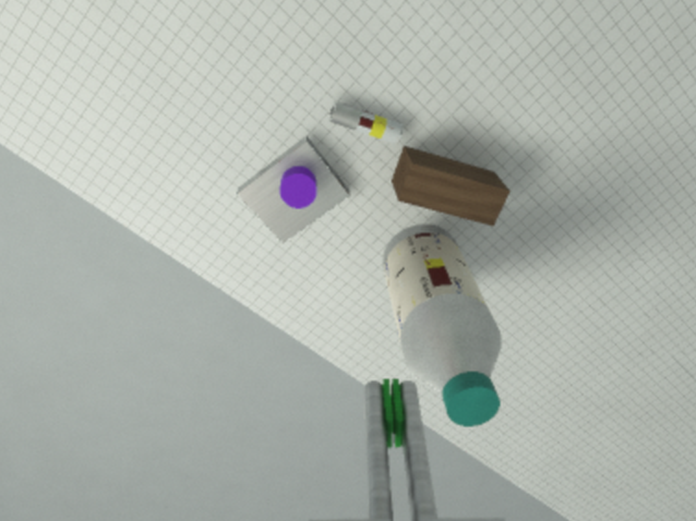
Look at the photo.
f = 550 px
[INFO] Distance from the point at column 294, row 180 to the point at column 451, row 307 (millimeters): 140
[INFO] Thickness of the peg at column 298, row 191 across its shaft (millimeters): 26
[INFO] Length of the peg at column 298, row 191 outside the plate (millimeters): 15
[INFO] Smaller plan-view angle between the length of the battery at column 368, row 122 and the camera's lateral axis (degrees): 20
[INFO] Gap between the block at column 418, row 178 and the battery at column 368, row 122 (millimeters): 8
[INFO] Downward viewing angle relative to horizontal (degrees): 61
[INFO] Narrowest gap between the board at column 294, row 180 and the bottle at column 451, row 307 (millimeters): 53
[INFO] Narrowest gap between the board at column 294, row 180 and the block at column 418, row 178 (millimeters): 32
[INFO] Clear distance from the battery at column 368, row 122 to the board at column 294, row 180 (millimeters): 20
